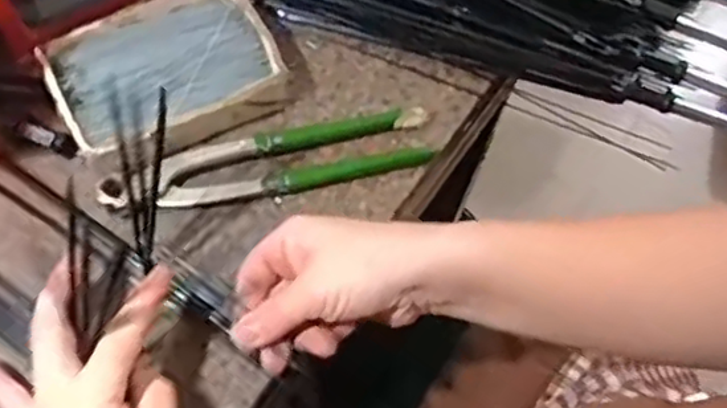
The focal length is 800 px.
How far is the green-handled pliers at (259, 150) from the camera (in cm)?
48.4
